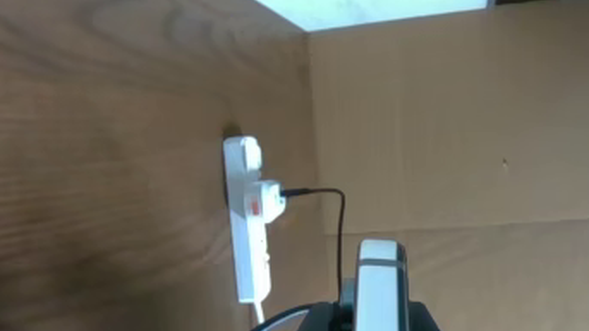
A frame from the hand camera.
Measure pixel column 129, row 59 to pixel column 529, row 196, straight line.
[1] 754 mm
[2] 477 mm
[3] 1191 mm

1

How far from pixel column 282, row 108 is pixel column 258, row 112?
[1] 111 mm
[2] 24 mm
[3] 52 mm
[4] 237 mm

1

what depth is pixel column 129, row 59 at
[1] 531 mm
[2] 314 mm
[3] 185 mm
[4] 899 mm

1

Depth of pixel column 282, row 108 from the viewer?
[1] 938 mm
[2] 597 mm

1

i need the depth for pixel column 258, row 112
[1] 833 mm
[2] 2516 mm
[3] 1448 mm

1

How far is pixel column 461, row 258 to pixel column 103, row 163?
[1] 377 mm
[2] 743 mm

2

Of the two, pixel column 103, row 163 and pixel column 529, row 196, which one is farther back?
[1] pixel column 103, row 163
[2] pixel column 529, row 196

2

